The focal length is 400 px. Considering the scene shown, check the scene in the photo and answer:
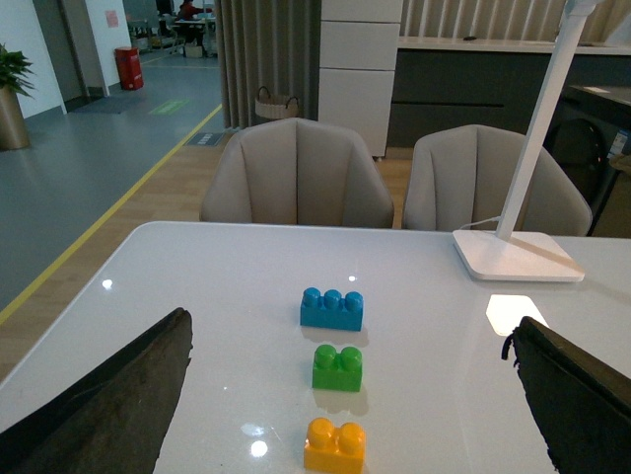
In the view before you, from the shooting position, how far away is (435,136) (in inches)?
39.17

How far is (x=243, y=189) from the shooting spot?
39.61 inches

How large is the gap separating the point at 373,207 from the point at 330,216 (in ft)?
0.404

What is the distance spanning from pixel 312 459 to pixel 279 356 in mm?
173

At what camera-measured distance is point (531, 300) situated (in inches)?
27.57

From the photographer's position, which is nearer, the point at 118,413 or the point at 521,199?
the point at 118,413

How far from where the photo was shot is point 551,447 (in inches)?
3.37

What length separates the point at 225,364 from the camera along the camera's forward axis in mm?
548

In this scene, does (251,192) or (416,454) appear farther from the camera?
(251,192)

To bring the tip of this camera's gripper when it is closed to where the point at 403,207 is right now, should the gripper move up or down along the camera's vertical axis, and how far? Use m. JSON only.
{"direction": "up", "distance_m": 0.106}

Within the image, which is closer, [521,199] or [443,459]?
[443,459]

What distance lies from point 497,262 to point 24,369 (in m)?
0.800

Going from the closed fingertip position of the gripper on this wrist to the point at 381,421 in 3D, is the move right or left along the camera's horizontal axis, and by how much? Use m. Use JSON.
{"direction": "right", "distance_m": 0.072}

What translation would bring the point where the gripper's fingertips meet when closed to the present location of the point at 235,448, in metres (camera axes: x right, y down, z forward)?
(-0.099, 0.211, 0.339)

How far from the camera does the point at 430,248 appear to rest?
84.3 cm

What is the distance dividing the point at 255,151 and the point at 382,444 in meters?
0.760

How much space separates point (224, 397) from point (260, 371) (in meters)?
0.060

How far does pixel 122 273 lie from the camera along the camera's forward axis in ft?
2.414

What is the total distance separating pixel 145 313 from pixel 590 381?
26.05 inches

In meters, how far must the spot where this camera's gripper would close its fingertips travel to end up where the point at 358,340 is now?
0.513

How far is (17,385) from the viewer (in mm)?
510

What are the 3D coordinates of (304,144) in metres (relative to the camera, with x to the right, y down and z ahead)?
(-0.027, -0.252, 1.021)

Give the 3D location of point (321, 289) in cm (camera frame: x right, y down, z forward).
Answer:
(1.3, 8.5, 70.3)

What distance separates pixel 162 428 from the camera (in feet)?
0.281

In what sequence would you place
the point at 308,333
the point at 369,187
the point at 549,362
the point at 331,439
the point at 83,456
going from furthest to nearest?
the point at 369,187 > the point at 308,333 > the point at 331,439 > the point at 549,362 > the point at 83,456

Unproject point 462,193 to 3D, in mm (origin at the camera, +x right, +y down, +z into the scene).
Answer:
(381, -126, 1010)

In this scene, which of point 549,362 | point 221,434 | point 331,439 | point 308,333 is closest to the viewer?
point 549,362
